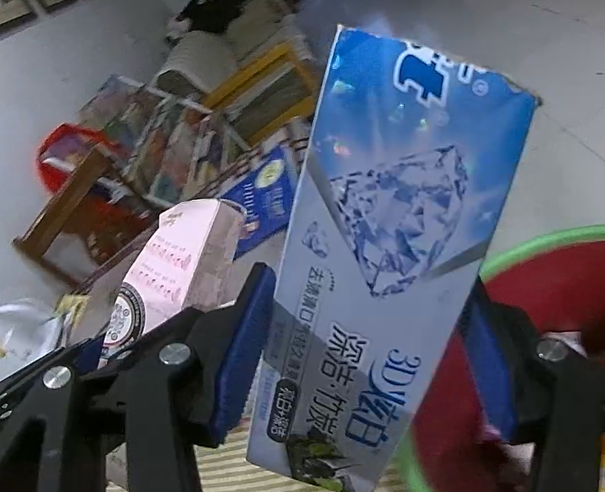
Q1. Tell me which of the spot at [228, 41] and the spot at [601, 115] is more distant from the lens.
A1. The farther one is the spot at [228, 41].

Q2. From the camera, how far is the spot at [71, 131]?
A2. I'd say 1354 mm.

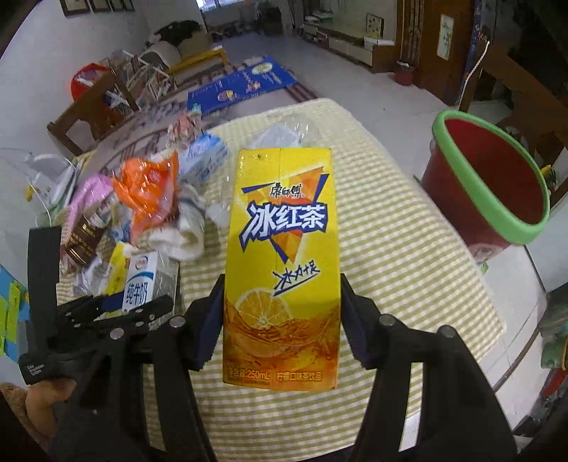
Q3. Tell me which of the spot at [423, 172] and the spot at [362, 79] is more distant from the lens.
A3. The farther one is the spot at [362, 79].

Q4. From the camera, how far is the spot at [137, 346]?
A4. I'd say 59 mm.

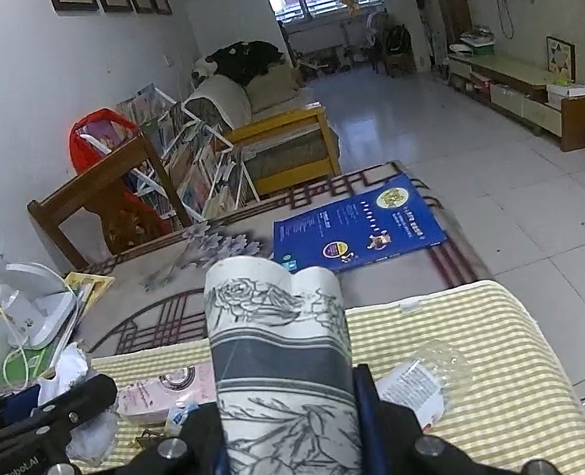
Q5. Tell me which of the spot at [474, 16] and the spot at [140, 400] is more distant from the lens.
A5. The farther one is the spot at [474, 16].

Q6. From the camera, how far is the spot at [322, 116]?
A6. I'd say 1993 mm.

